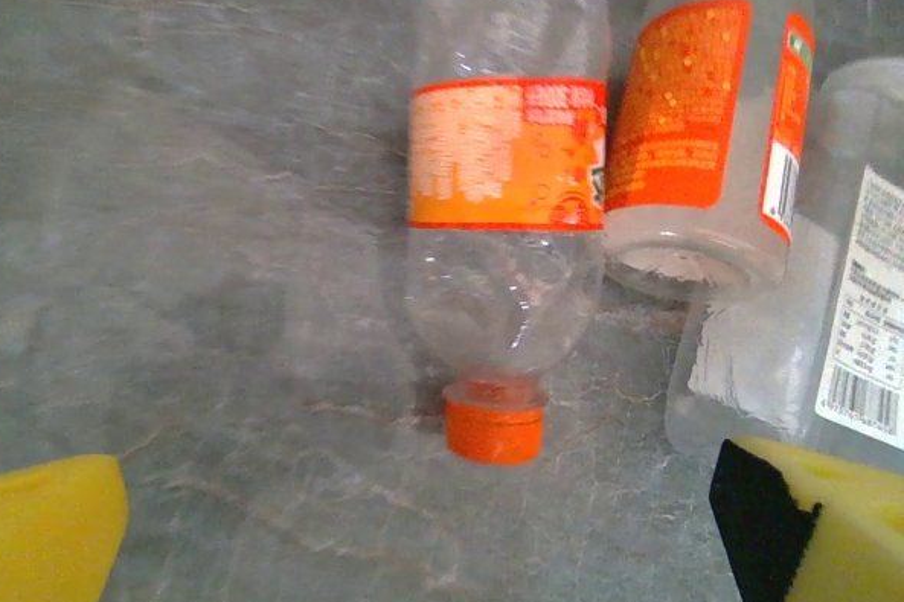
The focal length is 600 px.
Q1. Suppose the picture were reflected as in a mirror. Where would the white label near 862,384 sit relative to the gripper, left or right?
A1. Left.

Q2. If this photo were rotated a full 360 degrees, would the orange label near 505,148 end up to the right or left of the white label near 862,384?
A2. Left.

